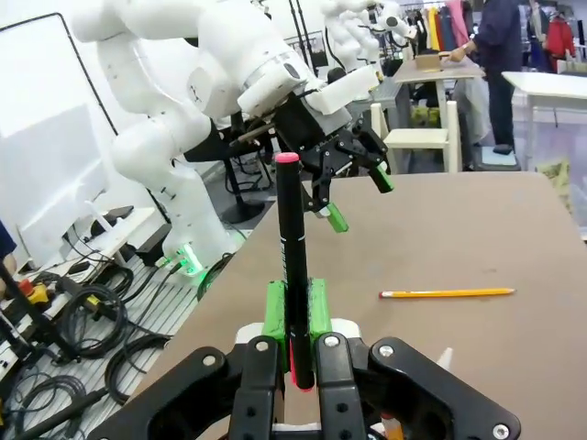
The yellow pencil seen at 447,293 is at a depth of 379 mm.
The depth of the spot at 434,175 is 654 mm.
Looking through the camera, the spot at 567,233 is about 398 mm away.
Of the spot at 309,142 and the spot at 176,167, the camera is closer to the spot at 309,142.
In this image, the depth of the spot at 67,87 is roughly 1938 mm.
